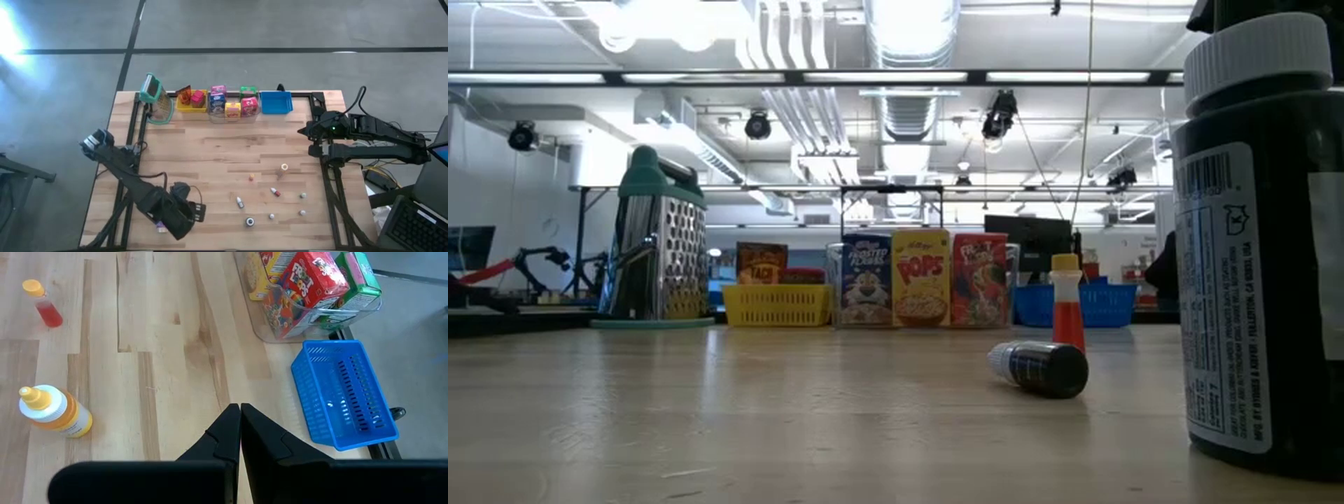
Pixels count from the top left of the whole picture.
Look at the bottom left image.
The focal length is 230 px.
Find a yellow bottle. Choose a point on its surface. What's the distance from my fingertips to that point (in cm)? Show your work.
Where the fingertips would meet: pixel (244, 415), depth ~ 10.9 cm
Yellow bottle: pixel (52, 412), depth ~ 17.5 cm
Ahead = object depth - fingertip depth = 17.5 - 10.9 = 6.6 cm
Right of the fingertips ~ -14.2 cm
Down from the fingertips ~ 0.9 cm
Straight-line distance = sqrt(ahead**2 + right**2 + down**2) = sqrt(6.6**2 + (-14.2)**2 + 0.9**2) = 15.7 cm
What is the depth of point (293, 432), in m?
0.33
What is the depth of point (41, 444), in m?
0.24
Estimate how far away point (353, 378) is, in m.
0.36
